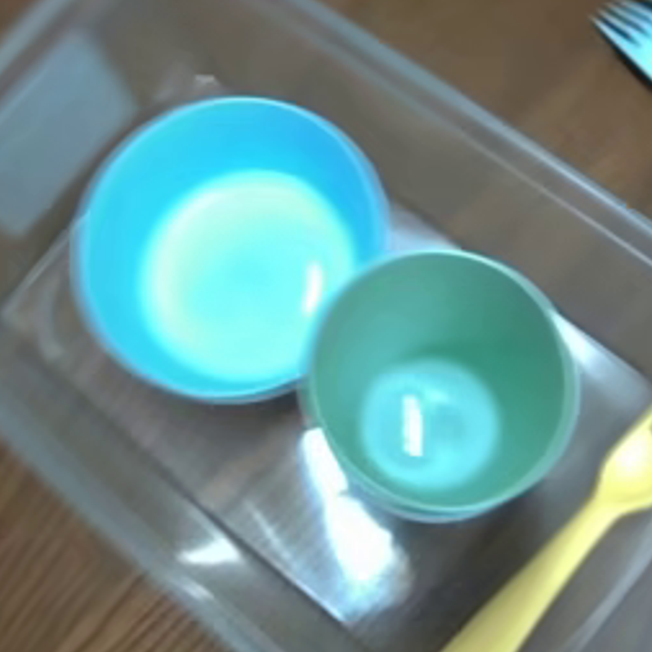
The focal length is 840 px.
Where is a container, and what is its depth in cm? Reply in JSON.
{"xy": [333, 588], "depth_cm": 34.8}
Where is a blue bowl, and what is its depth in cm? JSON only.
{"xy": [230, 228], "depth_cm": 36.8}
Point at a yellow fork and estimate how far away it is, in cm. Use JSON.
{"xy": [648, 460], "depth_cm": 32.5}
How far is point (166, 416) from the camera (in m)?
0.38
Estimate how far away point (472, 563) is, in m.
0.34
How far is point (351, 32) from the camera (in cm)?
29.4
